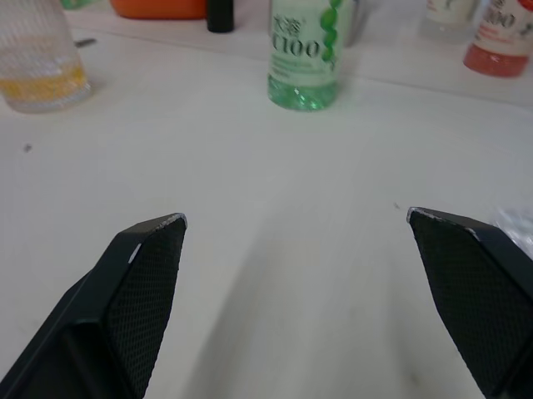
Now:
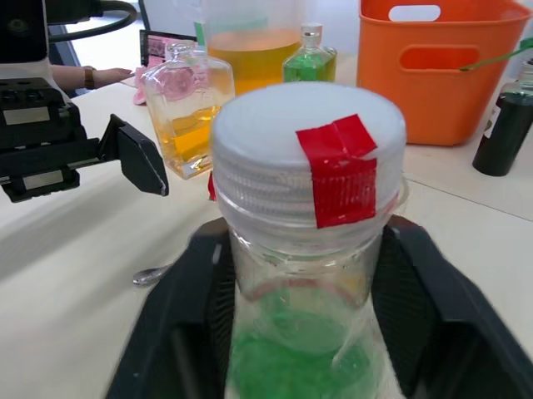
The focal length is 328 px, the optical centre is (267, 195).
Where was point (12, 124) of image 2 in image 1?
out of view
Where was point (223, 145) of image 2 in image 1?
out of view
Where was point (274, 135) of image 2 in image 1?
out of view
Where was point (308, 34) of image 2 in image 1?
out of view
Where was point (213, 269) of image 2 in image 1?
on the gripper
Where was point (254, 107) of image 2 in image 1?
out of view
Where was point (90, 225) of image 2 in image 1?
out of view
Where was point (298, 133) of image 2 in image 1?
out of view
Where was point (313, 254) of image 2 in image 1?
out of view
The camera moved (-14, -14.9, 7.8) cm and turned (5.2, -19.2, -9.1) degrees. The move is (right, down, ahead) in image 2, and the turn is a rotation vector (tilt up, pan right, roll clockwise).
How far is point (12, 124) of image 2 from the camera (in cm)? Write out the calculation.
Match in image 1: out of view, so can't triangulate
Estimated depth ≈ 15.5 cm
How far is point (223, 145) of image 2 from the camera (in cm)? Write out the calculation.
Match in image 1: out of view, so can't triangulate
Estimated depth ≈ 6.3 cm
